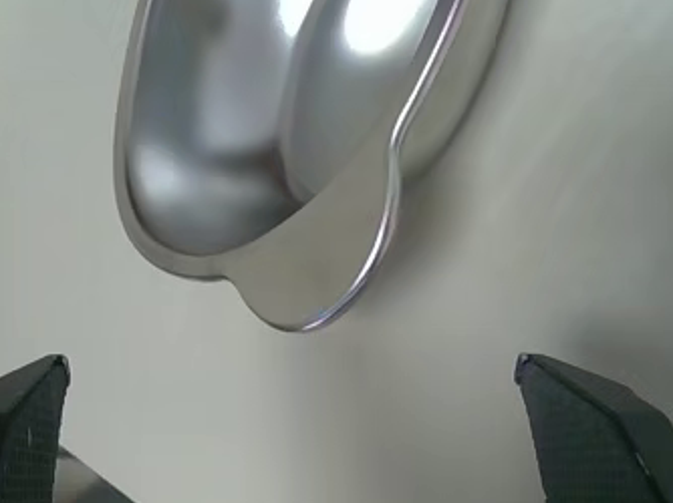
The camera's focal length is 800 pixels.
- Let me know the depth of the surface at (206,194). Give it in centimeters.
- 21.8 cm
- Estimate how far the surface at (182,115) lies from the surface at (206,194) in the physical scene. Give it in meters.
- 0.027 m
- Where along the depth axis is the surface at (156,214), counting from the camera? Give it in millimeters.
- 207 mm
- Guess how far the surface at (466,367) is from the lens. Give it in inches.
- 6.9 in
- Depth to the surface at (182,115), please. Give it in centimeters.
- 22.9 cm
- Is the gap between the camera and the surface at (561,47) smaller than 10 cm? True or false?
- False
